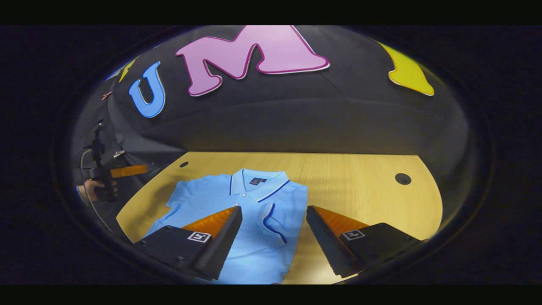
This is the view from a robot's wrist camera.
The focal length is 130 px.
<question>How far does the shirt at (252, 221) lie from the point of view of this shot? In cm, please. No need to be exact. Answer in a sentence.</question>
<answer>I'd say 27 centimetres.</answer>
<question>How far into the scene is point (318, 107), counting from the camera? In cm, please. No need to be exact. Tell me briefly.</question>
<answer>About 27 centimetres from the camera.</answer>
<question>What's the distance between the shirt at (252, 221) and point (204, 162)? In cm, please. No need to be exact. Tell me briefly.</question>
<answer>Straight line: 40 centimetres.</answer>
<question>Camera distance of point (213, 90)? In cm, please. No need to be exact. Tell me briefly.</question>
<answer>About 25 centimetres from the camera.</answer>
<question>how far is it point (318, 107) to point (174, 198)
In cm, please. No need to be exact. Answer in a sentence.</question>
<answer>They're about 57 centimetres apart.</answer>
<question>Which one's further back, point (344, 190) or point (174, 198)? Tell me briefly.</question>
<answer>point (174, 198)</answer>
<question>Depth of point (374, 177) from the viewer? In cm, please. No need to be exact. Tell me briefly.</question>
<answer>29 centimetres, roughly.</answer>
